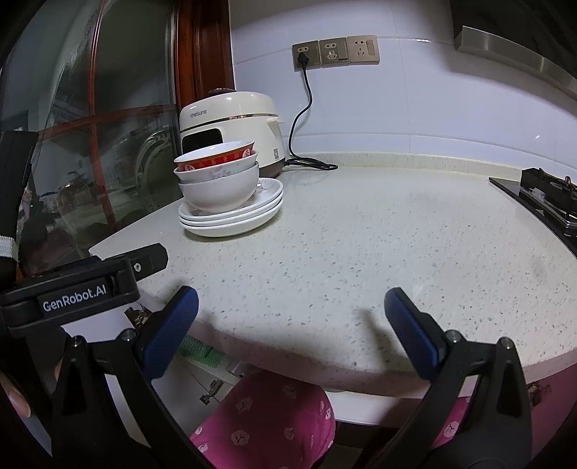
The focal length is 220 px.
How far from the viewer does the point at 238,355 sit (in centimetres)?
12.2

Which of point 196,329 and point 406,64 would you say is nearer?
point 196,329

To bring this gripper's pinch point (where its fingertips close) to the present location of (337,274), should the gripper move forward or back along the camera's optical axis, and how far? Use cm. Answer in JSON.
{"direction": "forward", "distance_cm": 4.1}

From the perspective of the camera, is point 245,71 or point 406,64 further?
point 245,71

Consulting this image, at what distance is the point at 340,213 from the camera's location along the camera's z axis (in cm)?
27.9

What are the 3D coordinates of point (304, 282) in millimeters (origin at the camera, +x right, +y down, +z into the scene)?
(10, 40, 165)

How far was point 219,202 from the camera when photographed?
8.90 inches

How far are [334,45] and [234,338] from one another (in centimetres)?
67.3

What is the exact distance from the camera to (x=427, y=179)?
0.410m

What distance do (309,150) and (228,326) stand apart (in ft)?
1.872

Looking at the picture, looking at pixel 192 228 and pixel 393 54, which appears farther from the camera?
pixel 393 54

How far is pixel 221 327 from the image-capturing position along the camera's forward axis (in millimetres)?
129

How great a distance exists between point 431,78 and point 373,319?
24.37 inches

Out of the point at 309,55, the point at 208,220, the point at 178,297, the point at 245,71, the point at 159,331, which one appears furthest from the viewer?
the point at 245,71

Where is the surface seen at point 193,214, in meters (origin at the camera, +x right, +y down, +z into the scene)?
(-0.123, -0.020, 0.256)

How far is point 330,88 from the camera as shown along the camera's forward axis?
508mm

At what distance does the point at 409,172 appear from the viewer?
473mm

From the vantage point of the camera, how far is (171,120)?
56.8 cm

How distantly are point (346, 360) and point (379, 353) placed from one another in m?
0.019

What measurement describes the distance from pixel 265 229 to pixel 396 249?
0.147m

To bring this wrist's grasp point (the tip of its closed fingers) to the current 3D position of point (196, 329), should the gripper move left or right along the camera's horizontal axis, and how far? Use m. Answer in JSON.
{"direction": "left", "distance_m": 0.069}

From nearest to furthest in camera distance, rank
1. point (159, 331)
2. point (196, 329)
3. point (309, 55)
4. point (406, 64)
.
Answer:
1. point (159, 331)
2. point (196, 329)
3. point (406, 64)
4. point (309, 55)

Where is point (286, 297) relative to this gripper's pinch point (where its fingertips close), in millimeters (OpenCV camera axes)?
(-5, 12, 23)

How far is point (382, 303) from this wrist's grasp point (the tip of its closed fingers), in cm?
6.3

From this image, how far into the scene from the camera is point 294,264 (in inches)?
7.43

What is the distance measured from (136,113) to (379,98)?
2.194 feet

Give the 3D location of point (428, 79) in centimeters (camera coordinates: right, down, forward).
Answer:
(36.5, -39.7, 39.3)
